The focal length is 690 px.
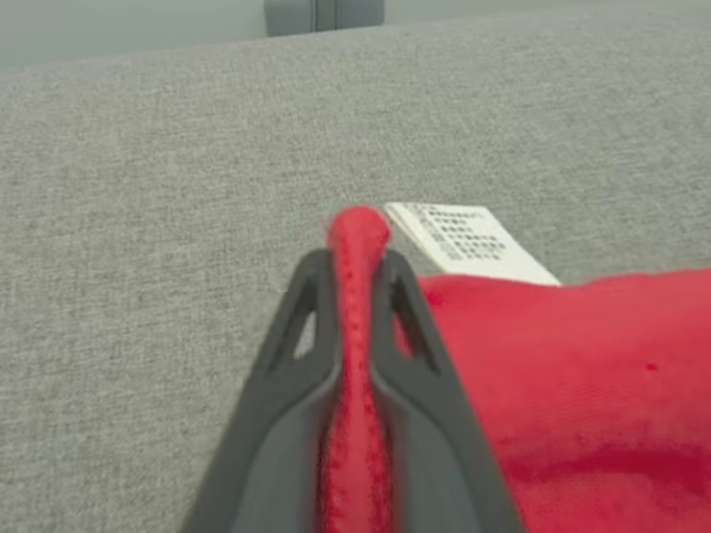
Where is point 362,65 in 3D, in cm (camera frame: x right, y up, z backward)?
(0.3, 7.6, -25.6)

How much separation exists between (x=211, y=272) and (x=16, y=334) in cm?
5.0

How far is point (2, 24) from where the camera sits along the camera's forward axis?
53.2 centimetres

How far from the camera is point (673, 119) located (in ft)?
0.74

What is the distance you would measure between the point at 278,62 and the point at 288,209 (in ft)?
0.29

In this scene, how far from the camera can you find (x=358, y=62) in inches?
10.08

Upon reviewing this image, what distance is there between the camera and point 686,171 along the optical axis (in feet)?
0.68

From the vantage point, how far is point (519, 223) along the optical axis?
7.50 inches

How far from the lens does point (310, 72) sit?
25.1 cm

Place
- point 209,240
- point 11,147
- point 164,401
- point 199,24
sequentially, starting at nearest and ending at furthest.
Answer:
point 164,401 → point 209,240 → point 11,147 → point 199,24

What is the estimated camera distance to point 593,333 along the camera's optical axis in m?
0.15

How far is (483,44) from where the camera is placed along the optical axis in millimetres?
268

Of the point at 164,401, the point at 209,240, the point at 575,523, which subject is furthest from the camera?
the point at 209,240

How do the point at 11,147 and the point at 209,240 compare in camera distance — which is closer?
the point at 209,240

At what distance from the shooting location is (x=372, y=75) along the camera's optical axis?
249 mm

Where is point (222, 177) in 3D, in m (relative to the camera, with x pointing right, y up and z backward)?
(-0.041, 0.027, -0.207)

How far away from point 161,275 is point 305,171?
55mm

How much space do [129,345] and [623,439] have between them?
111mm

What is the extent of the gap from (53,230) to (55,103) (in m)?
0.08

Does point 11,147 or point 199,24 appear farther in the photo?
point 199,24

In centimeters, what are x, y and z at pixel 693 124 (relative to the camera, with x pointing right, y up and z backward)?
(11.0, 4.7, -22.5)

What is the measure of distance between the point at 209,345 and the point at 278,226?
42 millimetres
